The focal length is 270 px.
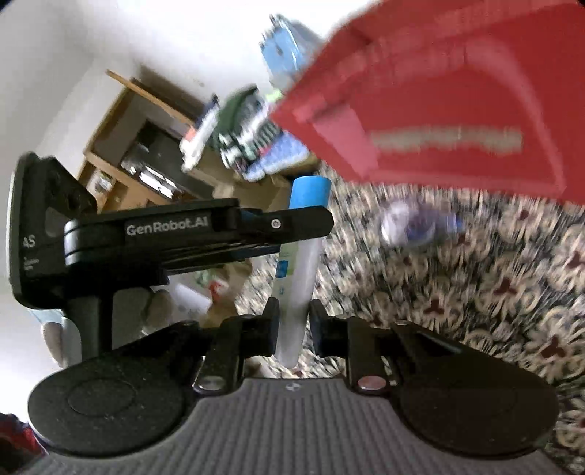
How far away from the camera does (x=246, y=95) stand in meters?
0.800

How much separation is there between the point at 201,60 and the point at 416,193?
1.538 m

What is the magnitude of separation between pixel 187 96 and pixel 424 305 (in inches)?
90.57

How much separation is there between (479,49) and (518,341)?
0.488ft

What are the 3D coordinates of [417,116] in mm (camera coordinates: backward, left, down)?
(-145, -76, -75)

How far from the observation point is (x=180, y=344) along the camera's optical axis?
0.071 m

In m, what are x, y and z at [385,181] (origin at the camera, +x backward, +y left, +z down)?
(-0.267, -0.094, -0.058)

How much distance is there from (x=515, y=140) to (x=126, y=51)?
2.335 metres

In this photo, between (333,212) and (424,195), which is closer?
(424,195)

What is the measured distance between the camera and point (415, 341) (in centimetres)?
7.2

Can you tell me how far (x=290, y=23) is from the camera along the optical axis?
0.729m

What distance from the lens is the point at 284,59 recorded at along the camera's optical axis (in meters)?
0.820

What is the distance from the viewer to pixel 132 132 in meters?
3.191

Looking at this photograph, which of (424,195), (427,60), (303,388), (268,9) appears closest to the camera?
(303,388)

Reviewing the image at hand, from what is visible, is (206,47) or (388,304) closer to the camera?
(388,304)

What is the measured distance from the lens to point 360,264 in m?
0.250

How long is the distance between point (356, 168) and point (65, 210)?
0.267 metres

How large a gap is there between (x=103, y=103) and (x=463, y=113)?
2946mm

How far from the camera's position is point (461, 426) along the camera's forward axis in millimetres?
37

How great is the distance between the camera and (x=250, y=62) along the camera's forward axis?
1101 millimetres

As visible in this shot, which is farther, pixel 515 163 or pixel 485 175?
pixel 485 175

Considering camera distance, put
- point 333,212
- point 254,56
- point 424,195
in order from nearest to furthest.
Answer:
point 424,195, point 333,212, point 254,56

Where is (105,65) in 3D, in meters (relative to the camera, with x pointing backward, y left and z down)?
(-1.778, 1.838, -1.672)
